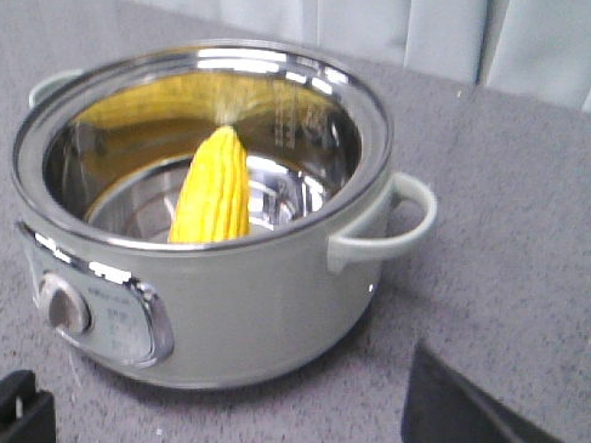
Looking from the camera, where would a wedge on the corn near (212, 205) stop it from drifting sideways into the knob, left or right?
Answer: Left.
With y measured upward from the image's bottom edge, is the y of the knob less than the y of the corn?
Answer: Yes.
To tow the knob toward the nearer side edge of the picture, do you pull it left?
Answer: Yes.
Suppose the image is rotated 180 degrees. Which of the corn or the knob would end up nearer the top edge?
Answer: The knob.
